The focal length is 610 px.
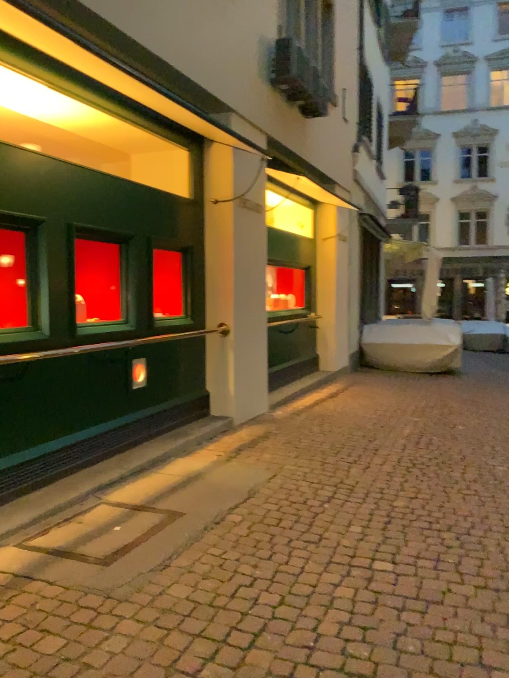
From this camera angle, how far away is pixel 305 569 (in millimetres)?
2995

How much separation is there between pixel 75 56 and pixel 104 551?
256cm

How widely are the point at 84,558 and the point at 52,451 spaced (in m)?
1.26

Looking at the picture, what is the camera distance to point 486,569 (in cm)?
302

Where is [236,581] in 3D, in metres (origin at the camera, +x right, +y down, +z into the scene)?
(-0.08, 1.13, 2.85)

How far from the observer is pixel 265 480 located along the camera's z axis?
433 centimetres

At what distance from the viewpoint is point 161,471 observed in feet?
14.5

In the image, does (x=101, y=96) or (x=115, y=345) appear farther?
(x=115, y=345)

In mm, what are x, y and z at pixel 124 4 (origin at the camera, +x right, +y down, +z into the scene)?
(-915, -2353, 4240)

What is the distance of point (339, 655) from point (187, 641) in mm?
580

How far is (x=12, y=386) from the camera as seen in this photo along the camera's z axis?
3.73 m

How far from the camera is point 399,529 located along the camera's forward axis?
139 inches

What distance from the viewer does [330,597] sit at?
2.72 metres

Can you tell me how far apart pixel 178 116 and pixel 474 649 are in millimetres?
3666

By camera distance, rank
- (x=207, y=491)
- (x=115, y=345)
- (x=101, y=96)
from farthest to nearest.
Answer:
(x=115, y=345), (x=101, y=96), (x=207, y=491)

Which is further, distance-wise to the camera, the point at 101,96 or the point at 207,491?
the point at 101,96

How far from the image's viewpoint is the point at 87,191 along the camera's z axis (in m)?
4.36

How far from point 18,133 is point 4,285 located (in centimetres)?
96

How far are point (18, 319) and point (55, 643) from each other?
231 centimetres

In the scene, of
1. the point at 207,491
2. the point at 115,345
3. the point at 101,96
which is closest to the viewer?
the point at 207,491

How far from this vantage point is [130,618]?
98.0 inches

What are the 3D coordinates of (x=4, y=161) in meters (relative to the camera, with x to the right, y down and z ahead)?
(-1.49, -1.05, 3.60)
